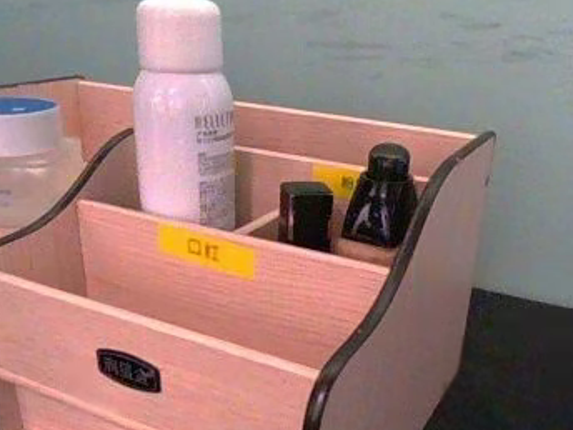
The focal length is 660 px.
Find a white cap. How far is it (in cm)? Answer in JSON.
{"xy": [179, 25], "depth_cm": 26.2}
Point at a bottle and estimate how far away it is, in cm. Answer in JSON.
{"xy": [184, 100], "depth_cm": 27.3}
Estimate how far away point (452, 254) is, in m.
0.299
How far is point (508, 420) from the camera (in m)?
0.347
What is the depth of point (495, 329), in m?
0.437
